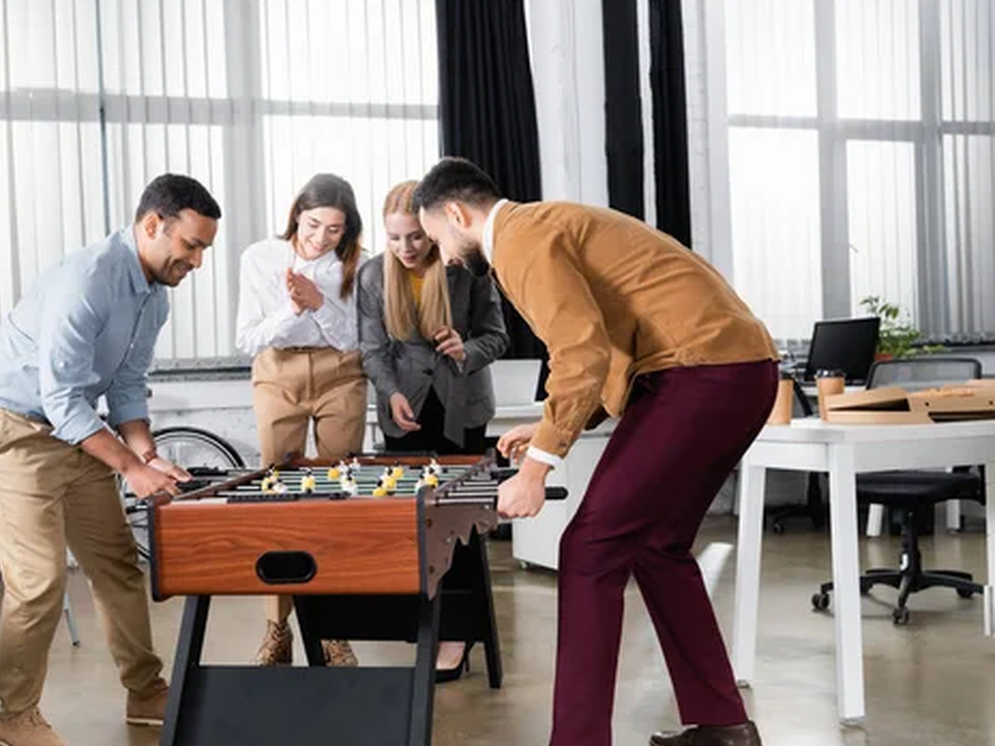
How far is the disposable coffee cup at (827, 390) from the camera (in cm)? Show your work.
Edges: (826, 370), (826, 421)
Real size ≈ 14.6 cm
Size in the image = 421 - 370 = 51 px
Focal length ≈ 1310 px
Distance from the camera = focal length × real size / size in the image = 1310 × 14.6 / 51 = 375.0 cm
